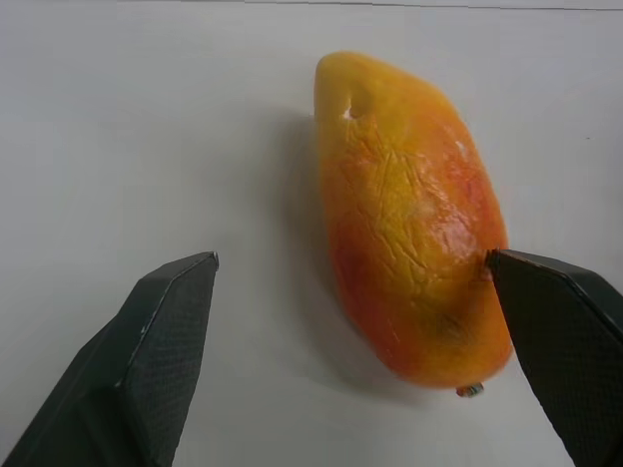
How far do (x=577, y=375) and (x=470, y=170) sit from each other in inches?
2.22

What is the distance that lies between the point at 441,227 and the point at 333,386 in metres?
0.058

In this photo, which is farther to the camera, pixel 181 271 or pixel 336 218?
pixel 336 218

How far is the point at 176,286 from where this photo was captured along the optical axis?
74 mm

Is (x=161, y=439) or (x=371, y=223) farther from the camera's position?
(x=371, y=223)

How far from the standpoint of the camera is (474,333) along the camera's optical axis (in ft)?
0.307

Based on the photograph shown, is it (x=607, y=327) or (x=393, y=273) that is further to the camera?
(x=393, y=273)

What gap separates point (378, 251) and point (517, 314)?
0.034 m

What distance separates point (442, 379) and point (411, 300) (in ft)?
0.070

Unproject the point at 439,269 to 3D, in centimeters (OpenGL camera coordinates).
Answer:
(3.1, -0.9, -9.5)

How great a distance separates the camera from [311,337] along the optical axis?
0.125 m

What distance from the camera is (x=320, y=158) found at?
0.120m

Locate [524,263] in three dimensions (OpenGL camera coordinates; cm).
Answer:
(4.5, -0.7, -8.4)

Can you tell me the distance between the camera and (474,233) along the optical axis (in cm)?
9.8

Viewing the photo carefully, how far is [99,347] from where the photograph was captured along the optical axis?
2.38 inches

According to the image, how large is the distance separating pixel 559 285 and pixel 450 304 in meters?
0.025

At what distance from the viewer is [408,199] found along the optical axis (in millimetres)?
99

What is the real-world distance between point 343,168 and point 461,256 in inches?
1.51

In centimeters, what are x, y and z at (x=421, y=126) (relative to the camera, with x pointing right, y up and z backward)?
(3.0, 2.9, -10.6)

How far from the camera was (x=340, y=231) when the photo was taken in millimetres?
107

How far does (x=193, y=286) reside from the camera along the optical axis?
8.3 centimetres
